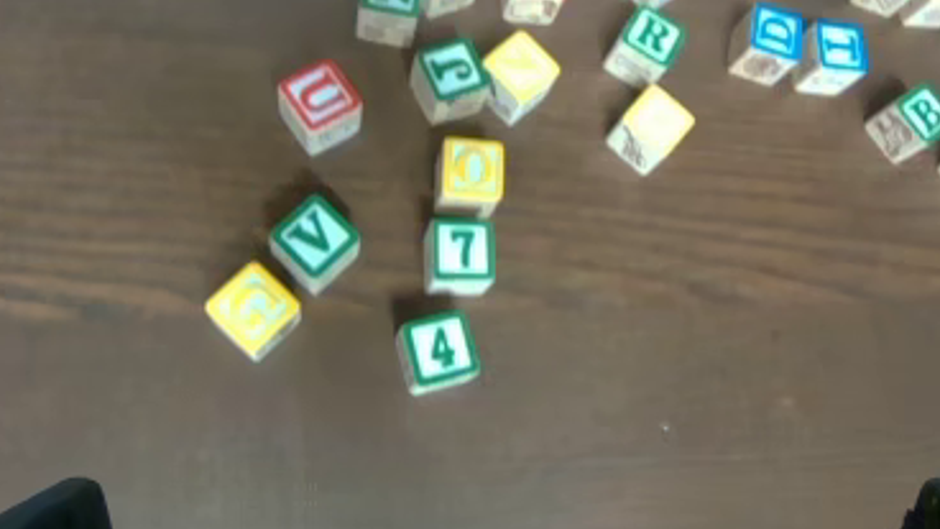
Q1. In a left-right flipped copy of this picture, which side would the yellow block at pixel (522, 67) be on relative to the wooden block at pixel (254, 307), left or right?
(1) left (2) right
A1. (1) left

Q2. Sweeping the yellow block at pixel (522, 67) closer to the wooden block at pixel (254, 307): fingers go on which side of the yellow block at pixel (522, 67), right or left, in the camera view?
(1) right (2) left
A2. (1) right

